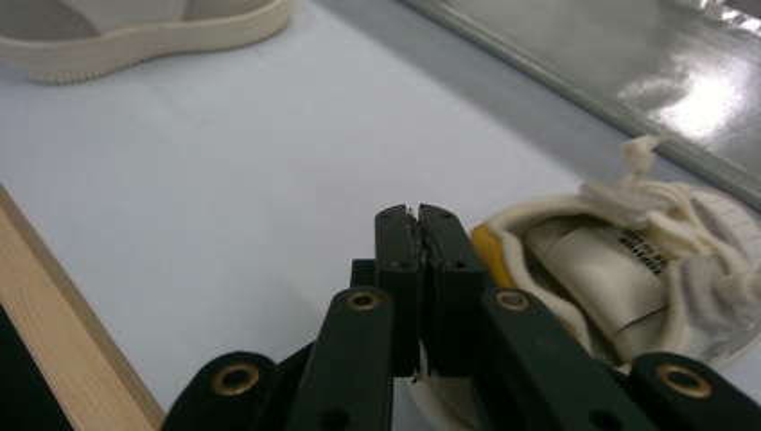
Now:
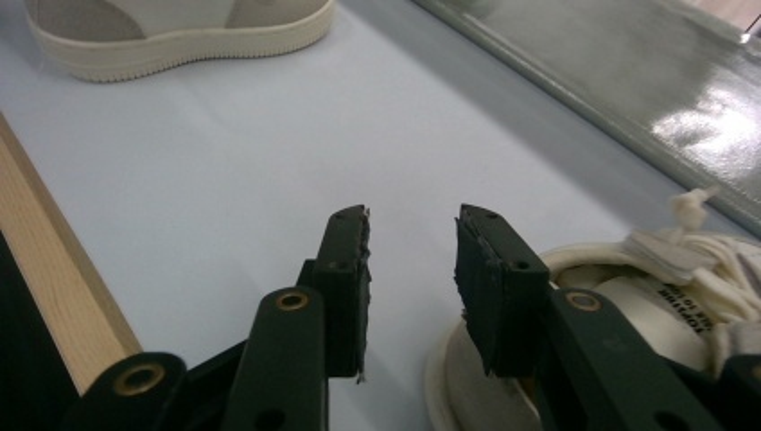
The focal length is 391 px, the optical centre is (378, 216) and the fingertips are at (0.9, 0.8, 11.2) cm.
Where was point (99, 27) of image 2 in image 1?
[49, 25]
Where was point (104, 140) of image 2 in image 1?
[65, 141]
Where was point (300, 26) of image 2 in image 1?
[260, 15]
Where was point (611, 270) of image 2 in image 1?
[572, 223]
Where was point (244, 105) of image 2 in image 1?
[208, 97]
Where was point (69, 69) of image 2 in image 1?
[21, 71]
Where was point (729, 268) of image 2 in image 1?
[683, 210]
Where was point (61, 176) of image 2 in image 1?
[22, 180]
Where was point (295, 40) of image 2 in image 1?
[256, 30]
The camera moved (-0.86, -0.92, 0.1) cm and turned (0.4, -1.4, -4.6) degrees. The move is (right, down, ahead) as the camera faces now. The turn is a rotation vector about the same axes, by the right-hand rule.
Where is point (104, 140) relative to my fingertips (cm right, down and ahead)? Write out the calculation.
Match in image 1: (65, 141)
Lens distortion: small
Without the rotation = (65, 141) rotated by (-0.4, 1.4, 4.6) degrees = (88, 121)
Disparity in y = 121 - 140 = -19 px
Pixels from centre = 121 - 216 = -95 px
Depth = (focal length · move down - pixels from centre · move ahead) / disparity = (391 · (-0.92) - (-95) · 0.1) / (-19) = (-359.72 - (-9.5)) / (-19) = -350.22 / (-19) = 18.4 cm
Right of the camera = (x - centre x) · depth / focal length = (104 - 378) · 18.4 / 391 = -12.9 cm
Down from the camera = (y - centre y) · depth / focal length = (140 - 216) · 18.4 / 391 = -3.6 cm
Offset = (right, down, depth) - fingertips = (-12.9, -3.6, 18.4) - (0.9, 0.8, 11.2) = (-13.8, -4.4, 7.2) cm
Between the fingers? no
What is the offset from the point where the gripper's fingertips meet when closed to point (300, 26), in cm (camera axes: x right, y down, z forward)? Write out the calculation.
Match in image 1: (260, 15)
Lens distortion: small
Without the rotation = (260, 15) rotated by (-0.4, 1.4, 4.6) degrees = (287, 11)
Disparity in y = 11 - 26 = -15 px
Pixels from centre = 11 - 216 = -205 px
Depth = (focal length · move down - pixels from centre · move ahead) / disparity = (391 · (-0.92) - (-205) · 0.1) / (-15) = (-359.72 - (-20.5)) / (-15) = -339.22 / (-15) = 22.6 cm
Right of the camera = (x - centre x) · depth / focal length = (300 - 378) · 22.6 / 391 = -4.5 cm
Down from the camera = (y - centre y) · depth / focal length = (26 - 216) · 22.6 / 391 = -11.0 cm
Offset = (right, down, depth) - fingertips = (-4.5, -11.0, 22.6) - (0.9, 0.8, 11.2) = (-5.4, -11.8, 11.4) cm
Between the fingers? no
